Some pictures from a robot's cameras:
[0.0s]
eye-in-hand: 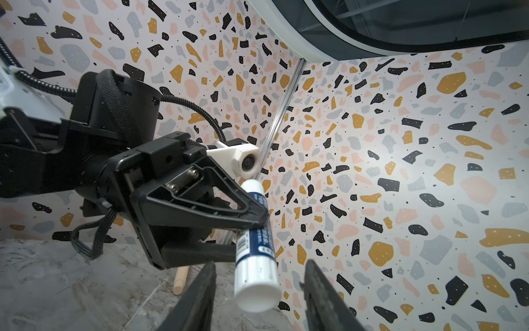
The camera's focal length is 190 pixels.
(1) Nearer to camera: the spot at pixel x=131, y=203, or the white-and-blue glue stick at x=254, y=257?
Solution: the white-and-blue glue stick at x=254, y=257
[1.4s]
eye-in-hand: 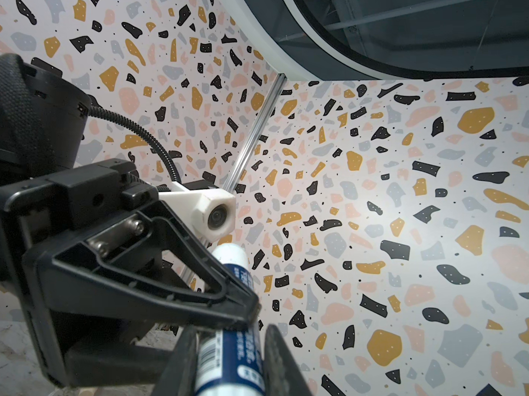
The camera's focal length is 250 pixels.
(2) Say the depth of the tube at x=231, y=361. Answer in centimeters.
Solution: 7.8 cm
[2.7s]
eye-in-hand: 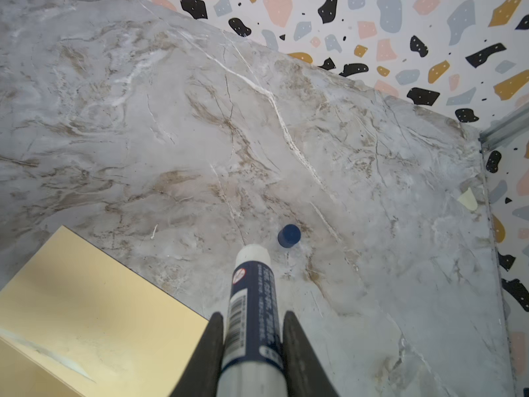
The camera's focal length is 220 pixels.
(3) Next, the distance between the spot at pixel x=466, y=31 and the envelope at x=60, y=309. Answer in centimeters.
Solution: 66.5 cm
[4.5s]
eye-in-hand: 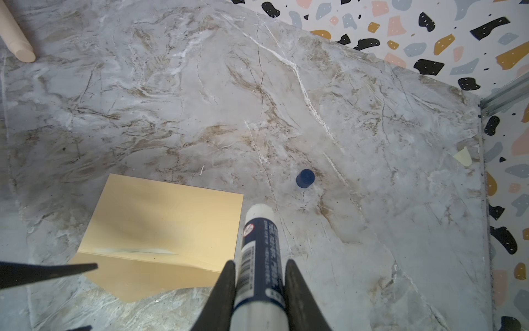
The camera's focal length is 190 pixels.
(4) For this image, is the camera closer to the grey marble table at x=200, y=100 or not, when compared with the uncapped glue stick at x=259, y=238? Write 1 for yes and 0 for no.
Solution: 0
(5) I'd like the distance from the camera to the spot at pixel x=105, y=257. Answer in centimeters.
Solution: 26.2 cm
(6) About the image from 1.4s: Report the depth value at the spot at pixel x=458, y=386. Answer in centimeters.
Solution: 48.1 cm
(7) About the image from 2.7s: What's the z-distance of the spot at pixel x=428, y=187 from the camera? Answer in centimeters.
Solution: 39.1 cm
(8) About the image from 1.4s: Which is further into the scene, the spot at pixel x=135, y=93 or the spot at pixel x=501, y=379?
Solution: the spot at pixel x=135, y=93
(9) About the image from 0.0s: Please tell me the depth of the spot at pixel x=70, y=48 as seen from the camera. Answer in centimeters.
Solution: 48.4 cm
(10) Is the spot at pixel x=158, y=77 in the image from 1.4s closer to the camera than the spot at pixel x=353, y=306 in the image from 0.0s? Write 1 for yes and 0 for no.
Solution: 0
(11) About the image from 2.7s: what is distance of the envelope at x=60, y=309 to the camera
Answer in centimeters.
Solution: 23.2 cm
